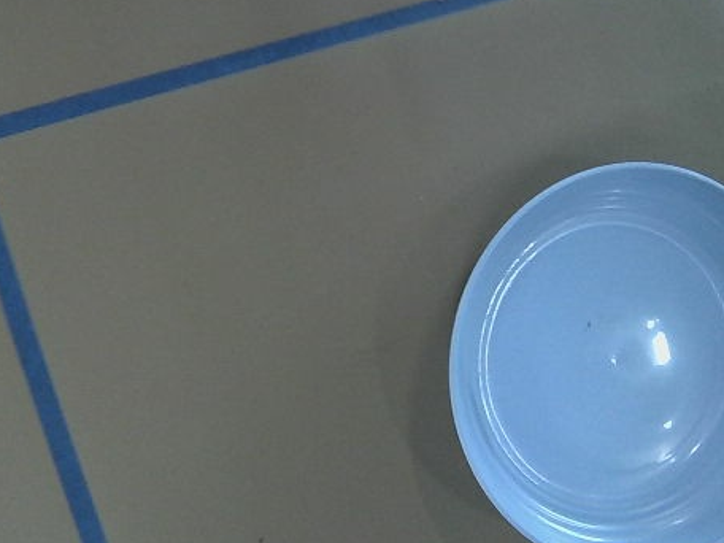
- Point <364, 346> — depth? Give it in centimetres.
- 34.4 cm
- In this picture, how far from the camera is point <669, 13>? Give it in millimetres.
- 375 mm
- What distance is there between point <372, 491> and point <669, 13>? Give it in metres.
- 0.280 m
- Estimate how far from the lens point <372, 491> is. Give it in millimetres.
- 346 mm
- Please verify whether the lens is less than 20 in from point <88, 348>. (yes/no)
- yes
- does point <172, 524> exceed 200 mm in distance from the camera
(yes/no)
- yes
